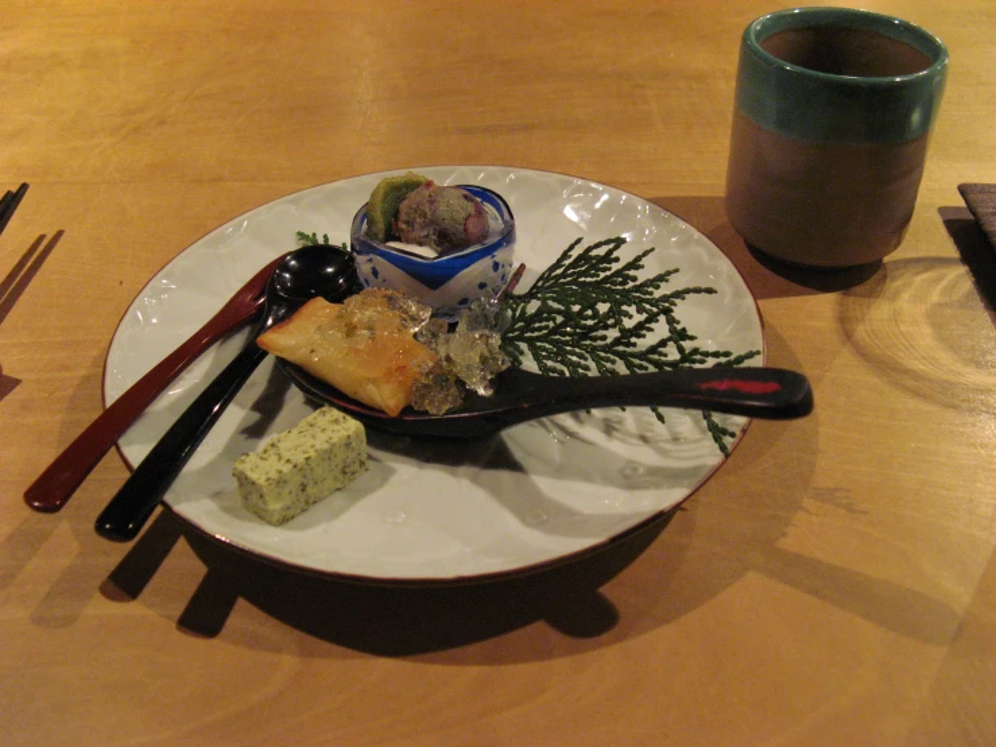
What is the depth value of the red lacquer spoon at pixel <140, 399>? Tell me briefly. The depth is 16.1in.
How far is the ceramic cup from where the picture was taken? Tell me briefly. 17.9in from the camera.
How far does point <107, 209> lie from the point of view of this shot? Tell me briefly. Estimated at 22.5in.
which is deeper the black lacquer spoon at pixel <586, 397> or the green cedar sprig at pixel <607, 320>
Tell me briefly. The green cedar sprig is deeper.
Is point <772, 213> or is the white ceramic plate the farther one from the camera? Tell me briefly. Point <772, 213> is the more distant one.
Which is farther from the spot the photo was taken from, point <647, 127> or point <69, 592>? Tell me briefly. Point <647, 127>, by depth.
